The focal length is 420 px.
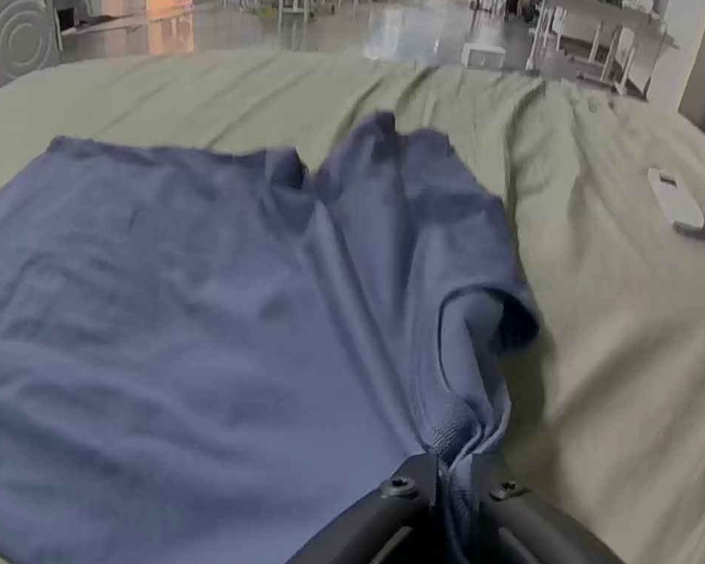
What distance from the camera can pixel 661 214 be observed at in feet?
1.278

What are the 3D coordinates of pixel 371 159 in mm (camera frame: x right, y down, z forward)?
(15, -114, 386)

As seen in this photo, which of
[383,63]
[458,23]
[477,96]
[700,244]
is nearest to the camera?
[700,244]

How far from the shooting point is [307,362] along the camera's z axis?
0.776ft

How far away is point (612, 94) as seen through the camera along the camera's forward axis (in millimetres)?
800

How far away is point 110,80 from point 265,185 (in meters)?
0.724

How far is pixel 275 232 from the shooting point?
340 millimetres

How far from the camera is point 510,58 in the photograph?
10.561 feet

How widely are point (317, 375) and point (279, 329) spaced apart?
0.139ft

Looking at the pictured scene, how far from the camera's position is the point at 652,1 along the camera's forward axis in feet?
7.497

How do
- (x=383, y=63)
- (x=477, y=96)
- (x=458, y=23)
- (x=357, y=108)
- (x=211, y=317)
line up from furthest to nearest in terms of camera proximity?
(x=458, y=23), (x=383, y=63), (x=477, y=96), (x=357, y=108), (x=211, y=317)

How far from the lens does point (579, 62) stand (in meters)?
3.538

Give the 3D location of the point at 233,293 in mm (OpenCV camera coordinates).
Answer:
(-80, 7, 280)

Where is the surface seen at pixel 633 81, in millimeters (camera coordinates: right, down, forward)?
(2328, -1783, 2807)

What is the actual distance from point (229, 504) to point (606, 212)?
1.402 ft

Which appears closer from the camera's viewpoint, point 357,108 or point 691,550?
point 691,550

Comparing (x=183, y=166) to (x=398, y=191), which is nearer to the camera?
(x=398, y=191)

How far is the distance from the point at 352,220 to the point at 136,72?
2.723 ft

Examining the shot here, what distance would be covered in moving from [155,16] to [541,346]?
7.304 metres

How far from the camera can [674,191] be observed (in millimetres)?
414

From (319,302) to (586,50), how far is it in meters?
5.287

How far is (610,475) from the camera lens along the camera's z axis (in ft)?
0.611

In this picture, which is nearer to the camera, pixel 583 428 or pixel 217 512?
pixel 217 512
